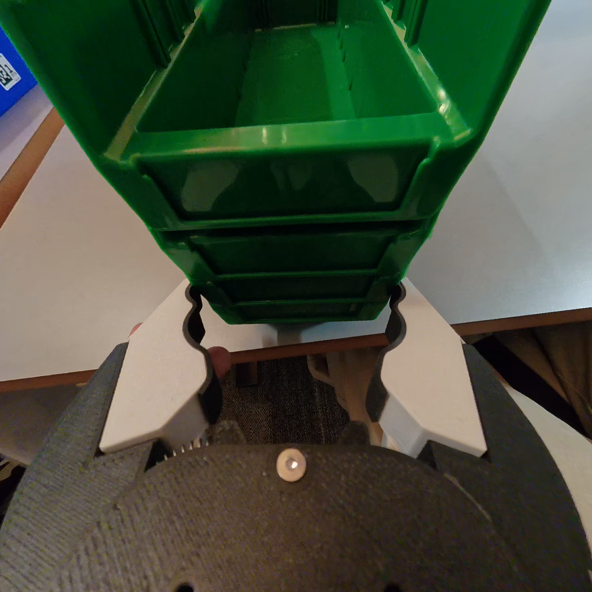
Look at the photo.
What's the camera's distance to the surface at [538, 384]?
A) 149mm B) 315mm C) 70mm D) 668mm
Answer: B
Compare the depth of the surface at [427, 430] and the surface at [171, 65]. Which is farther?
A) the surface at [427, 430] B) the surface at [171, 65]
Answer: B
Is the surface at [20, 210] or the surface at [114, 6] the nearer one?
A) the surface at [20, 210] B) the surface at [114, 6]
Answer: B
